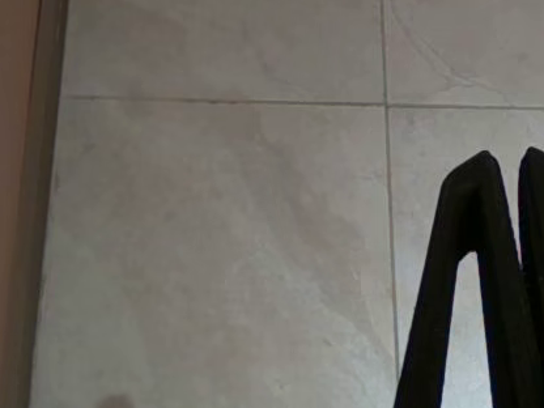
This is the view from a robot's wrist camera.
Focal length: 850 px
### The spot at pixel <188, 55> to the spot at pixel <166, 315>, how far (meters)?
Roughly 0.27 m in a straight line.

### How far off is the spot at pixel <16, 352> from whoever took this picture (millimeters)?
The depth is 729 mm.

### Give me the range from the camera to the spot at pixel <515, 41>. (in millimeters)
About 887 mm from the camera.

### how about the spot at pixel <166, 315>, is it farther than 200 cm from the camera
Nope.

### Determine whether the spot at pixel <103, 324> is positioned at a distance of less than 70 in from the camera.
Yep.

